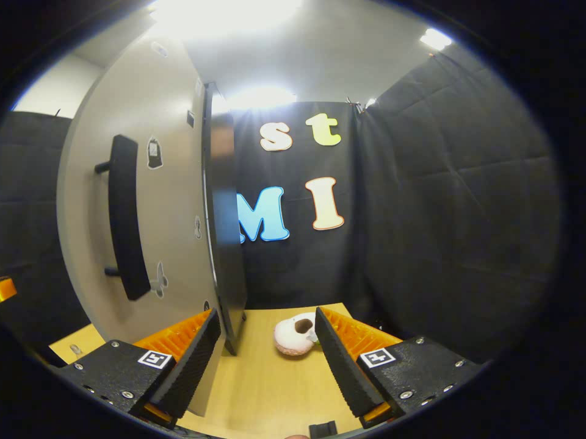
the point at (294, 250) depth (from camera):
0.85 m
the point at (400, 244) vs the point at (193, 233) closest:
The point at (193, 233)
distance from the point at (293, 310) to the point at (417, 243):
0.58 m
